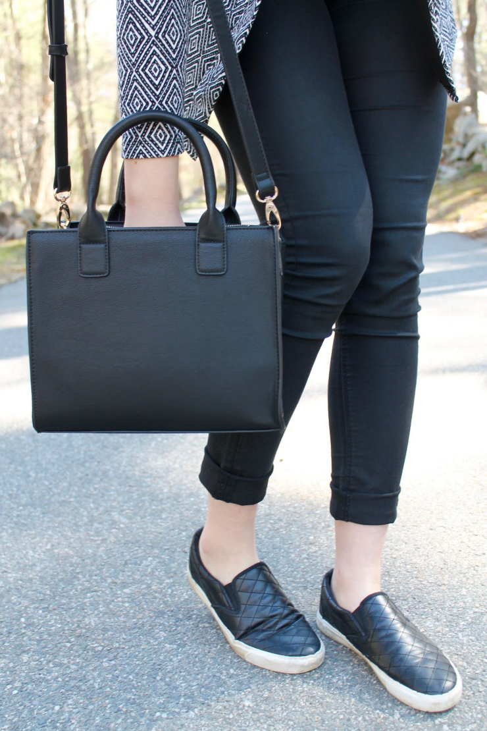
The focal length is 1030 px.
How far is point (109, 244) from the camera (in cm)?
119.4
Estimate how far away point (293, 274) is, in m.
1.271
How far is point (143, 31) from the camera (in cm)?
120.7
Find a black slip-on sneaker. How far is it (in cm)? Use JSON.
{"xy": [392, 649], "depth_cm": 129.2}
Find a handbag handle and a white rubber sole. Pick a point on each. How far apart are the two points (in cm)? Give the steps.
Handbag handle: pixel (97, 220), depth ≈ 118.2 cm
White rubber sole: pixel (396, 685), depth ≈ 126.8 cm
Offset across the image ≈ 66.4 cm
Depth offset = 126.8 − 118.2 = 8.6 cm
Total distance = √(offset across the image² + depth offset²) = √(66.4² + 8.6²) = 67.0 cm
